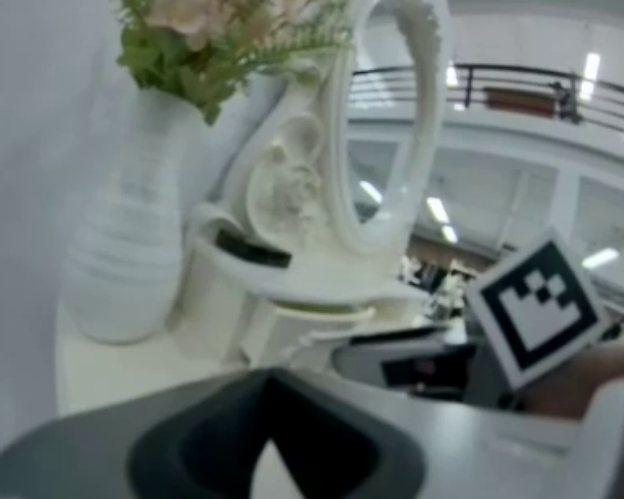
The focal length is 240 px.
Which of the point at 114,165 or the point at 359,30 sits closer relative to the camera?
the point at 114,165

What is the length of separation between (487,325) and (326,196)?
0.307 m

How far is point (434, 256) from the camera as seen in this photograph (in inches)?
187.67

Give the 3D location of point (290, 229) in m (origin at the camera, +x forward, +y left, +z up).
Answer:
(0.355, 0.030, 0.030)

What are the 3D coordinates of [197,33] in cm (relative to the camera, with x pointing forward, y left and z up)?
(10.5, 6.0, 12.7)

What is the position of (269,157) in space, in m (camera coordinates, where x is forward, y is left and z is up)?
(0.287, 0.049, 0.113)

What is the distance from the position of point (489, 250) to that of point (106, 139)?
5485mm

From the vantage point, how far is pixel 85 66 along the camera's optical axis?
13.7 cm

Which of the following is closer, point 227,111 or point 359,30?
point 227,111

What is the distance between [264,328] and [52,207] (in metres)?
0.233

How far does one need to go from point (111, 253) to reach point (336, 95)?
342 millimetres

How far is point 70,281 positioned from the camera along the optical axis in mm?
127

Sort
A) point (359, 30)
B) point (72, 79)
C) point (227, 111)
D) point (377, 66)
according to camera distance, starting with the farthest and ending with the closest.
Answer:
point (377, 66) → point (359, 30) → point (227, 111) → point (72, 79)

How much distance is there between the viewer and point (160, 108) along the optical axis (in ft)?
0.457

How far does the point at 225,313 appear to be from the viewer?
202 millimetres

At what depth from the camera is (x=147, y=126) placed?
0.140m

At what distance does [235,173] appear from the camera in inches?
10.87

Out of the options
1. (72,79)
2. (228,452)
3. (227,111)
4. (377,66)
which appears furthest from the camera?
(377,66)

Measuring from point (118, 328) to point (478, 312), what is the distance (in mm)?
241

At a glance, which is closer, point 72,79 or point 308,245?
point 72,79

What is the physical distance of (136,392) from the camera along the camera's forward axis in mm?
124

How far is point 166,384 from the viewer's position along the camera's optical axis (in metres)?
0.146

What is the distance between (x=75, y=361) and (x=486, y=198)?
419.4cm
